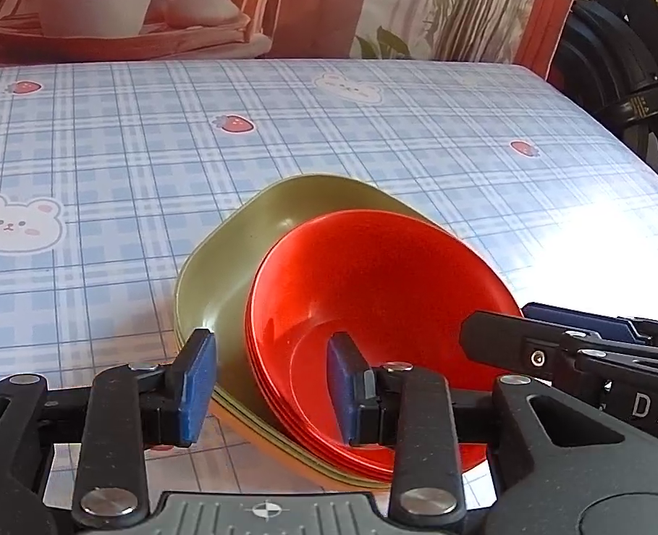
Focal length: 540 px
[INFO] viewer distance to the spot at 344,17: 0.642 metres
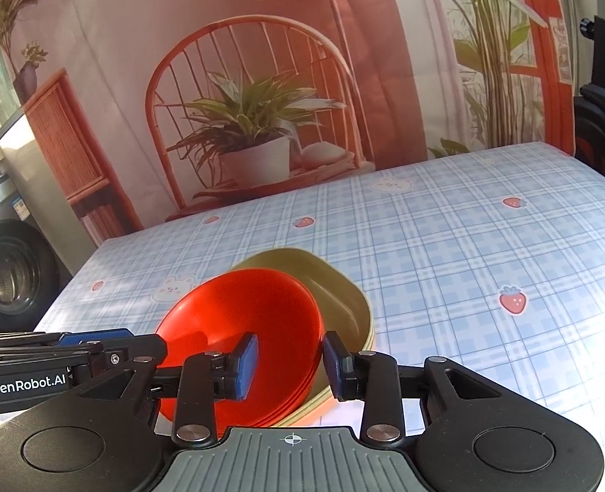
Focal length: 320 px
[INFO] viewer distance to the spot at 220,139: 0.594 metres
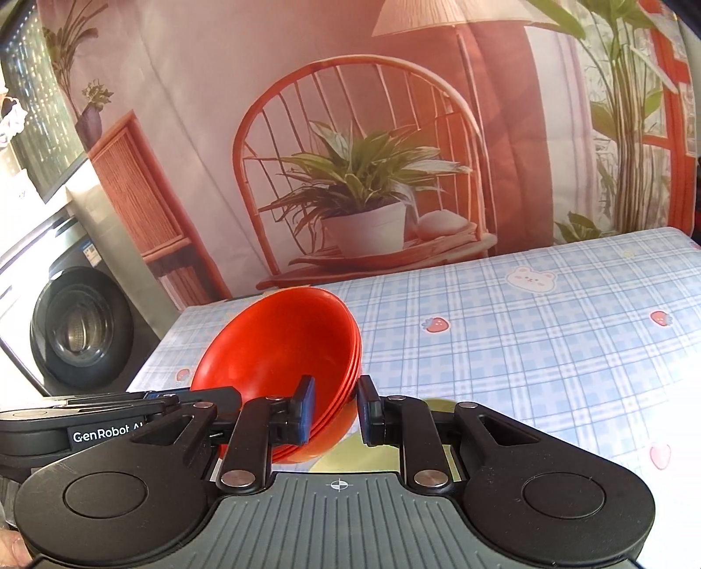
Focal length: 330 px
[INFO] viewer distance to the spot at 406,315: 0.386 metres
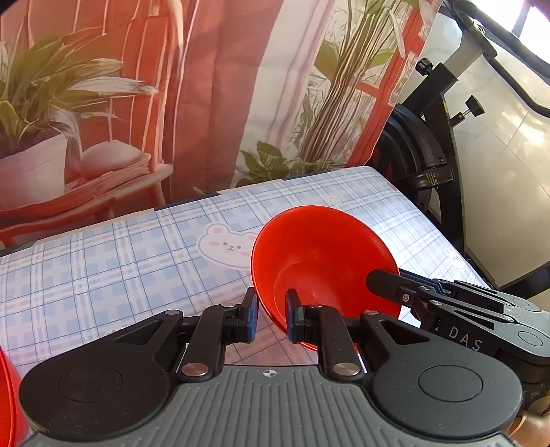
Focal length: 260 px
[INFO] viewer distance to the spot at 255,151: 0.434 metres
